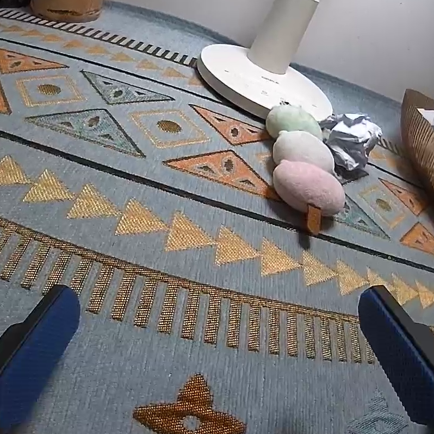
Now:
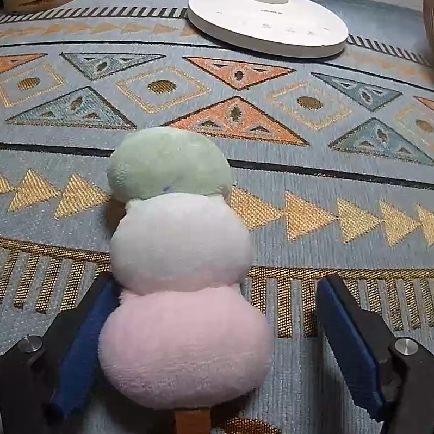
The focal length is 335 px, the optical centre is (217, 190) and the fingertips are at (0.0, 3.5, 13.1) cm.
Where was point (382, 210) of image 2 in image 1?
[338, 266]
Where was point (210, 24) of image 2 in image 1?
[217, 79]
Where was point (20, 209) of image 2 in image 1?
[36, 202]
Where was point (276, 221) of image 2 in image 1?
[253, 259]
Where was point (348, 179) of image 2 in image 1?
[313, 237]
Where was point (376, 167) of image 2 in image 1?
[337, 231]
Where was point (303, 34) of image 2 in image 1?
[294, 106]
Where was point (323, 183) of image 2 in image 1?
[293, 236]
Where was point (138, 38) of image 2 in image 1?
[152, 76]
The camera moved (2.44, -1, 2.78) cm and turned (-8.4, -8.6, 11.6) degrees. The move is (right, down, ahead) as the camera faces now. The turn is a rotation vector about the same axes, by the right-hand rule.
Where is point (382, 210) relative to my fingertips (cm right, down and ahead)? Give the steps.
In image 1: (338, 266)
Lens distortion: too large to triangulate
Depth by eye ≈ 16.1 cm
Right of the camera ≈ 8.7 cm
Down from the camera ≈ 1.0 cm
From the fingertips = (right, down, depth) − fingertips = (8.7, 1.0, 16.1) − (0.0, 3.5, 13.1) = (8.7, -2.5, 3.0) cm
Would the fingertips close on that exact spot? no
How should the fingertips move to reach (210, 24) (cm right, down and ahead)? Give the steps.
In image 1: (217, 79)
Lens distortion: large, but it has little effect on this depth
Corrected for the turn = (217, 79) rotated by (8.4, 8.6, -11.6) degrees = (240, 18)
Shift in x = 240 − 210 = 30 px
Pixels from centre = 240 − 217 = 23 px
Depth = (focal length × move right − pixels from centre × move ahead) / shift = (335 × 2.44 − 23 × 2.78) / 30 = (817.4 − 63.94) / 30 = 753.46 / 30 = 25.1 cm
Right of the camera ≈ -0.5 cm
Down from the camera ≈ -13.7 cm
From the fingertips = (right, down, depth) − fingertips = (-0.5, -13.7, 25.1) − (0.0, 3.5, 13.1) = (-0.5, -17.2, 12.0) cm
Would the fingertips close on that exact spot? no
